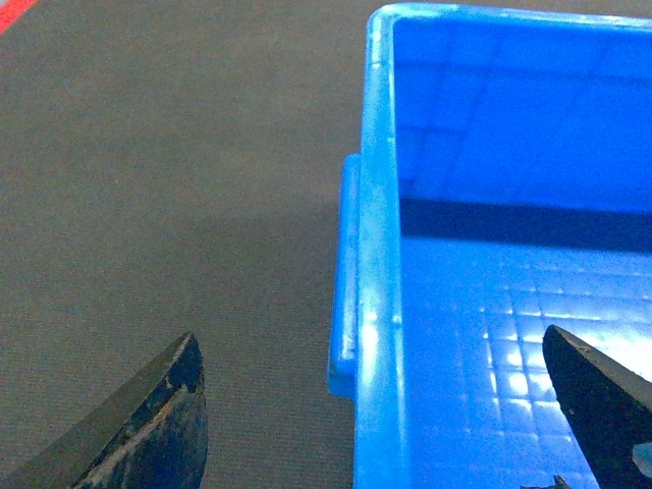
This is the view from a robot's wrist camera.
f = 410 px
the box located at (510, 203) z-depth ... 0.369 m
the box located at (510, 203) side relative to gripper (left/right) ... Right
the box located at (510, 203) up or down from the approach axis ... Down
